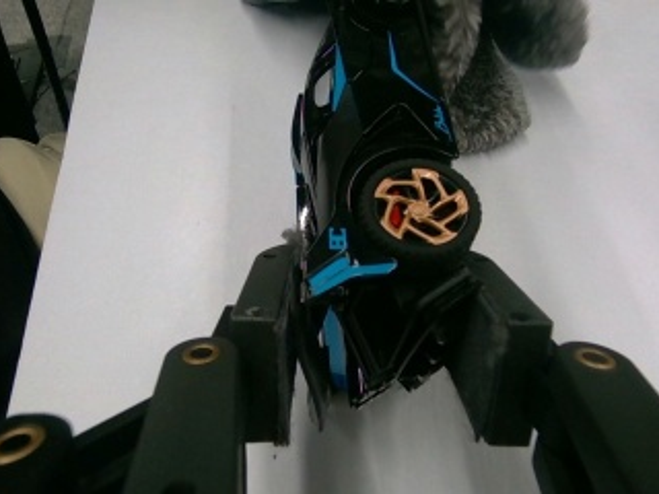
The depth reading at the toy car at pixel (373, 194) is 73 millimetres.
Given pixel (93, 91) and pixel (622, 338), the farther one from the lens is pixel (93, 91).
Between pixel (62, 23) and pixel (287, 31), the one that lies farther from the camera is pixel (62, 23).
